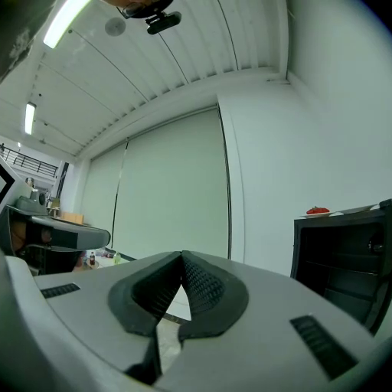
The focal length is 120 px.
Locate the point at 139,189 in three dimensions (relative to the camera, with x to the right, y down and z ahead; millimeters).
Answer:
(-792, -90, 1497)

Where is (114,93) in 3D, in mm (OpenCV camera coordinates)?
(-1274, -1669, 1220)

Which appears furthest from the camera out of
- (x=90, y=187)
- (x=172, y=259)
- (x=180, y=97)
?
(x=90, y=187)

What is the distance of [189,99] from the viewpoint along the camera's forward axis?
1288 mm

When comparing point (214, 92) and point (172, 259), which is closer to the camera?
point (172, 259)

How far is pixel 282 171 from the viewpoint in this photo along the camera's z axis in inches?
32.00

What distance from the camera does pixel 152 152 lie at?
1.543 metres

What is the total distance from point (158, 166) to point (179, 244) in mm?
1006

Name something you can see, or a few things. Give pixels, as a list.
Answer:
- red-food plate (318, 211)
- fridge (345, 260)

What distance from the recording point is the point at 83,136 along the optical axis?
74.30 inches

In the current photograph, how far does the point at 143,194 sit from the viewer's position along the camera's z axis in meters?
1.453

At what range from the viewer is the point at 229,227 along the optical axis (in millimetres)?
1044

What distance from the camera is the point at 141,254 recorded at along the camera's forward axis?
129.3cm

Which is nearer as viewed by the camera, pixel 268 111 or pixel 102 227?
pixel 268 111

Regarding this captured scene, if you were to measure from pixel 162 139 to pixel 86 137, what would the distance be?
7.507ft

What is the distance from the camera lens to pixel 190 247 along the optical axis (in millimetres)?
1119

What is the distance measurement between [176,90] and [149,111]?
0.521 m

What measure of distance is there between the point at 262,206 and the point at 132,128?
220.2 cm
